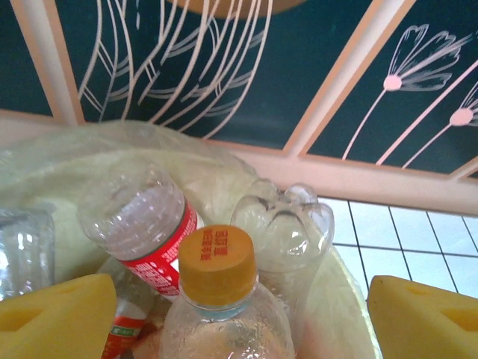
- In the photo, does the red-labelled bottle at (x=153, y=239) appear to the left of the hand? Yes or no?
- Yes
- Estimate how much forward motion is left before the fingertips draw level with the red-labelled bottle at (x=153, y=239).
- 0.075 meters
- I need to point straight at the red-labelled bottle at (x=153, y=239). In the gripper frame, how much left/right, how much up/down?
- Left: 0.053 meters, down: 0.039 meters
